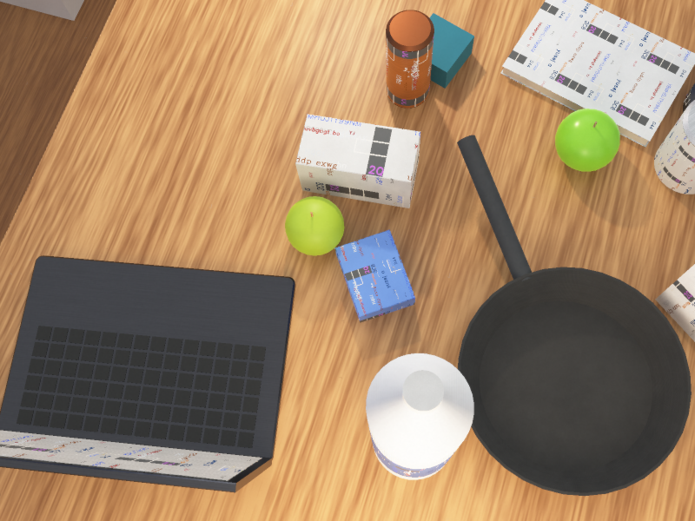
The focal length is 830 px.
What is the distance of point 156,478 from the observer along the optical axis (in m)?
0.701

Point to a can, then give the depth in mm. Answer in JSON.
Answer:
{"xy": [408, 57], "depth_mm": 907}

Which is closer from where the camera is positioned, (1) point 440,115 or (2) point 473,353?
(2) point 473,353

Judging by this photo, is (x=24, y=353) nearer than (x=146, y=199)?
Yes

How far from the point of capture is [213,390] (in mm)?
908

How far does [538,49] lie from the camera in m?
1.016

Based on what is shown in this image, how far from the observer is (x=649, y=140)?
971 millimetres

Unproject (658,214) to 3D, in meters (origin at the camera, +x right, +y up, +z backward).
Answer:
(0.361, 0.053, -0.959)

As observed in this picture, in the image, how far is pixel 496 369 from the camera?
908 mm

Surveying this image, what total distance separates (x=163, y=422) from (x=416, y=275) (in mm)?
326

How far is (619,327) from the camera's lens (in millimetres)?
915

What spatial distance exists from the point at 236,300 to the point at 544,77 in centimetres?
45.8

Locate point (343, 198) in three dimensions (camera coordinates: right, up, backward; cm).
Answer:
(-0.5, 7.4, -98.5)

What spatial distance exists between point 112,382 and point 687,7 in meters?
0.837

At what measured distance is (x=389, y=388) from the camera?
2.115ft

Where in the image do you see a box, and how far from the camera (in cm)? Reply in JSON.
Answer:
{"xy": [375, 276], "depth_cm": 92.3}

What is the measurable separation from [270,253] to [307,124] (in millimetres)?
156

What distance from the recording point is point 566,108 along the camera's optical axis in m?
1.008

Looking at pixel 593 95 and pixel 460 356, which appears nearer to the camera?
pixel 460 356

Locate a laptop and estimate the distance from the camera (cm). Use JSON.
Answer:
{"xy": [147, 373], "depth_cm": 91.7}
